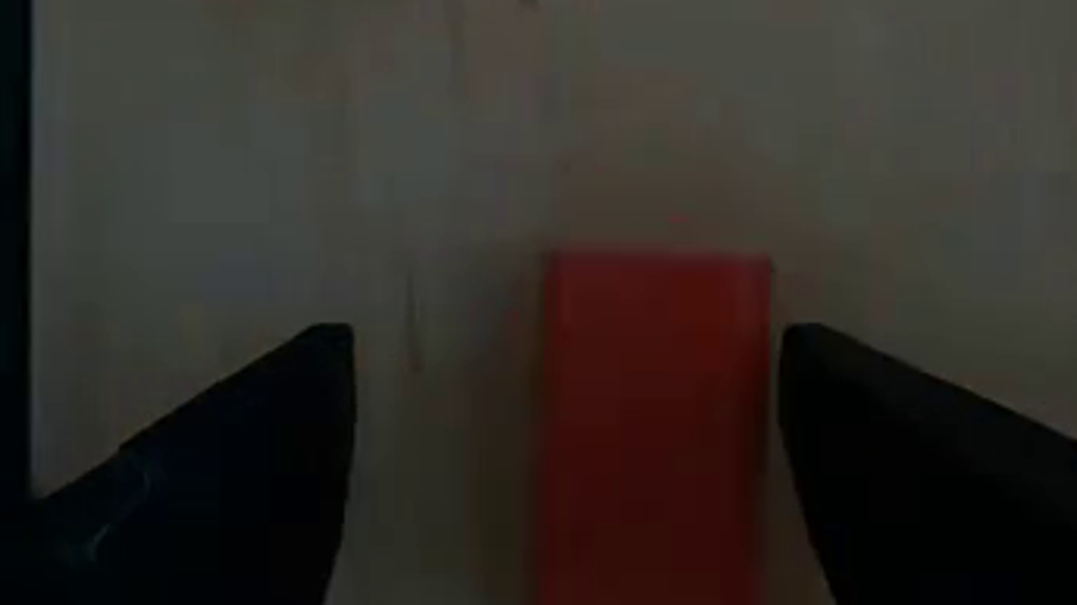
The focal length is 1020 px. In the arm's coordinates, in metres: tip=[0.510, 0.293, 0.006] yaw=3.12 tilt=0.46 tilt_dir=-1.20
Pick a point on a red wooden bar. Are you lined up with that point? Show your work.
Red wooden bar: at (659, 468)
Going straight down, the gripper lands at: (576, 362)
Error right in the picture ~ 0.009 m
Error up in the picture ~ -0.010 m
Picture right, in the arm's axes = (cos(yaw), sin(yaw)) = (cos(3.12), sin(3.12)) = (-1.000, 0.022)
Picture up, in the arm's axes = (-sin(yaw), cos(yaw)) = (-0.022, -1.000)
Move = error right * picture right + error up * picture up = 0.009 * (-1.000, 0.022) + (-0.010) * (-0.022, -1.000) = (-0.009, 0.010) m
New position = tip + move = (0.510, 0.293) + (-0.009, 0.010) = (0.501, 0.303) m
Length of the move = sqrt((-0.009)**2 + 0.010**2) = 0.013 m
Lined up (within 0.02 m)? 0.013 < 0.02, so yes
